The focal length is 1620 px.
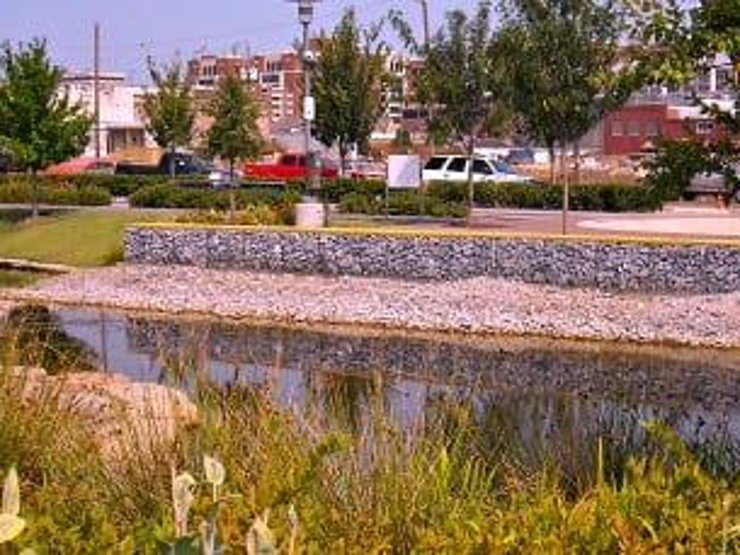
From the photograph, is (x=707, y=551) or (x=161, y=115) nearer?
(x=707, y=551)

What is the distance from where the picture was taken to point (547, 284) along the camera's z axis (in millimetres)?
24052

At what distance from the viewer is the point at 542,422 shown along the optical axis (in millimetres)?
9054

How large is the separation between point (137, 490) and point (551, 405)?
3.95m

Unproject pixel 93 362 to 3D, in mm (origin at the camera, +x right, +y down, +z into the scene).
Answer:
(-3096, 952, 18315)

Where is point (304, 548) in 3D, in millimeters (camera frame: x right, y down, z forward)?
(-187, 779, 4660)

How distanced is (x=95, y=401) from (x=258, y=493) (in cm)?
521

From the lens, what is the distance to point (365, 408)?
8399 millimetres

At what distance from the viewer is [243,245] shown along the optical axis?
27.9m

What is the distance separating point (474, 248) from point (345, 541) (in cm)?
1996

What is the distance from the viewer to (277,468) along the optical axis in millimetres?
6344

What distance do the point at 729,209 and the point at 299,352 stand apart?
73.2ft

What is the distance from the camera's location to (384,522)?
19.7 feet

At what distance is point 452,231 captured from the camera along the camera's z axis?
85.7ft

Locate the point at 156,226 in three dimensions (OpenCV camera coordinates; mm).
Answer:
(-3822, -913, 29245)

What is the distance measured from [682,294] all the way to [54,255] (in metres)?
14.7

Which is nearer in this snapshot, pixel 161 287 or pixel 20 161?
pixel 161 287

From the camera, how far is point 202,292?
2618cm

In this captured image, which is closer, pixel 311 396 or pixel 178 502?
pixel 178 502

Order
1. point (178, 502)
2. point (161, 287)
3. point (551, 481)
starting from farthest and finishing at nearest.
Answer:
point (161, 287), point (551, 481), point (178, 502)

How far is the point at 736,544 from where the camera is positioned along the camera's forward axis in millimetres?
5562

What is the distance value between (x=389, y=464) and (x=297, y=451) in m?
0.43

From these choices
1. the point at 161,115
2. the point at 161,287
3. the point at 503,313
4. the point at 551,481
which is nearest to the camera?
the point at 551,481
